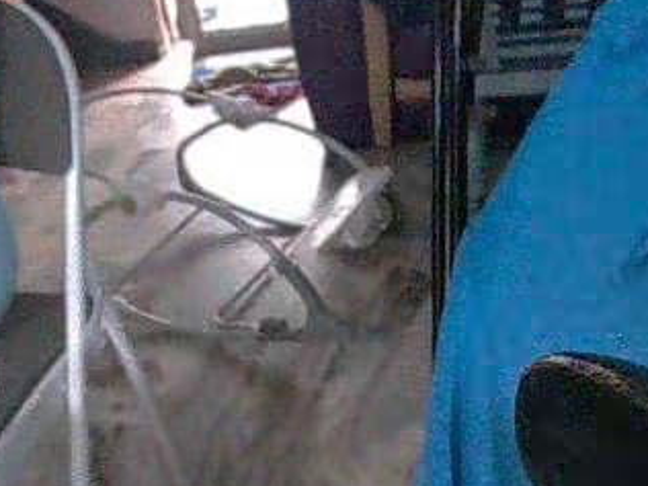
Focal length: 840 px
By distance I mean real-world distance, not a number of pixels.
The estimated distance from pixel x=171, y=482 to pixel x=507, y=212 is 83.0 cm.
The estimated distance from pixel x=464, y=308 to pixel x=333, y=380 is 87.1 cm.
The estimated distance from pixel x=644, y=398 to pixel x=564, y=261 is 44.5 cm.
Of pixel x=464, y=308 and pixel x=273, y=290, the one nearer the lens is pixel x=464, y=308.
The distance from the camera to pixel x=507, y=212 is 48.6 cm.
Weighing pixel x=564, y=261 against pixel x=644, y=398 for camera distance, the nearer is pixel x=644, y=398.
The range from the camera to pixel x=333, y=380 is 132.7 cm.
